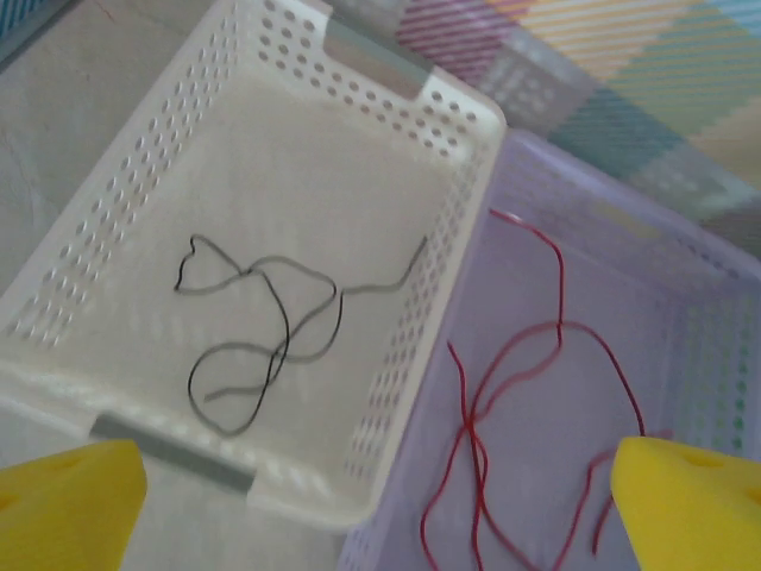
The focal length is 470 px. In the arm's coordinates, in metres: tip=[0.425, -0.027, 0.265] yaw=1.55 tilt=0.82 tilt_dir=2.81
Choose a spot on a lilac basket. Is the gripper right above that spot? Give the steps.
Lilac basket: at (670, 294)
Spot straight below the gripper: (261, 447)
Gap right in the image ≈ 0.360 m
Gap up in the image ≈ 0.131 m
Image right, in the arm's axes = (cos(yaw), sin(yaw)) = (cos(1.55), sin(1.55)) = (0.021, 1.000)
Image up, in the arm's axes = (-sin(yaw), cos(yaw)) = (-1.000, 0.021)
Move = gap right × image right + gap up × image up = 0.360 × (0.021, 1.000) + 0.131 × (-1.000, 0.021) = (-0.123, 0.363) m
Target = tip + move = (0.425, -0.027) + (-0.123, 0.363) = (0.302, 0.336) m
Length of the move = √((-0.123)² + 0.363²) = 0.383 m
Lined up (within 0.02 m)? 0.383 ≥ 0.02, so no
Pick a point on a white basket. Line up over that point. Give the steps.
White basket: at (265, 148)
Spot straight below the gripper: (261, 447)
Gap right in the image ≈ -0.013 m
Gap up in the image ≈ 0.221 m
Image right, in the arm's axes = (cos(yaw), sin(yaw)) = (cos(1.55), sin(1.55)) = (0.021, 1.000)
Image up, in the arm's axes = (-sin(yaw), cos(yaw)) = (-1.000, 0.021)
Move = gap right × image right + gap up × image up = -0.013 × (0.021, 1.000) + 0.221 × (-1.000, 0.021) = (-0.221, -0.008) m
Target = tip + move = (0.425, -0.027) + (-0.221, -0.008) = (0.204, -0.035) m
Length of the move = √((-0.221)² + (-0.008)²) = 0.221 m
Lined up already (within 0.02 m)? 0.221 ≥ 0.02, so no
